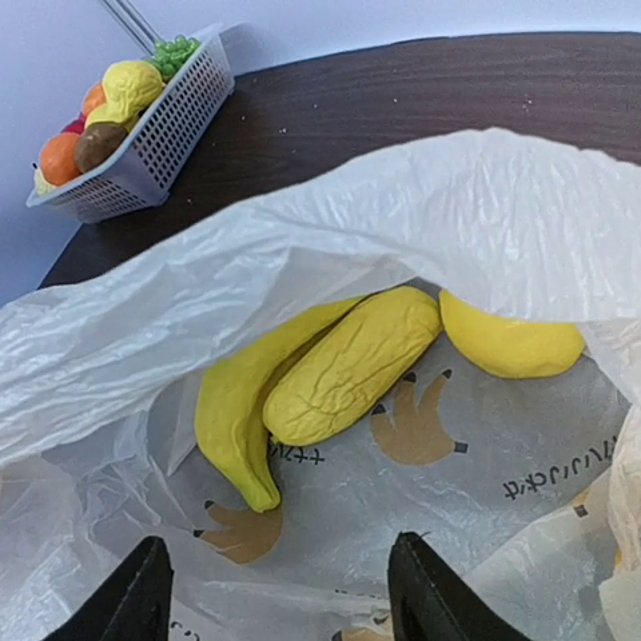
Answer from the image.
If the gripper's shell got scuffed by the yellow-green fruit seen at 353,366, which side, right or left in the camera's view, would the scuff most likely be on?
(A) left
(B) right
(B) right
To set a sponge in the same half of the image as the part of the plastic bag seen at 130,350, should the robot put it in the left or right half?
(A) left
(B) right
(A) left
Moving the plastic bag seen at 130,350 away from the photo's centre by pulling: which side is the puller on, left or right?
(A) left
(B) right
(A) left
